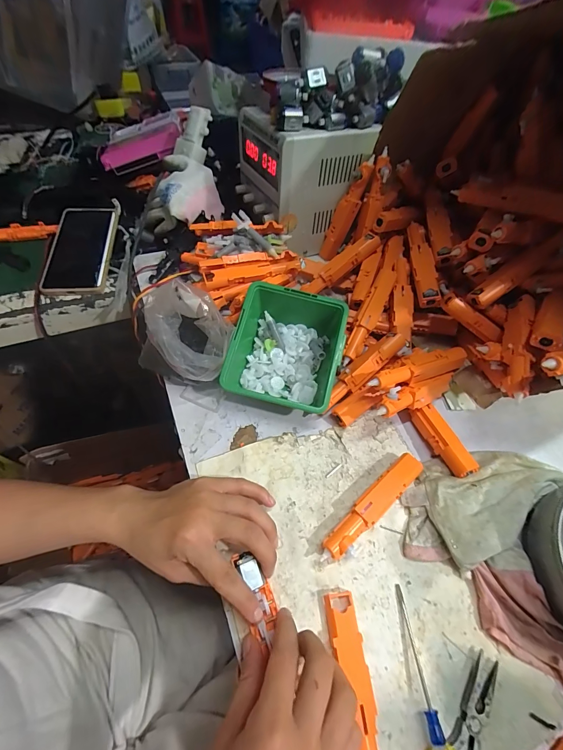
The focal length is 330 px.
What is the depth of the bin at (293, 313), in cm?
35.7
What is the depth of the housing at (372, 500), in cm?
29.9
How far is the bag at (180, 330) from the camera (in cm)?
34.4
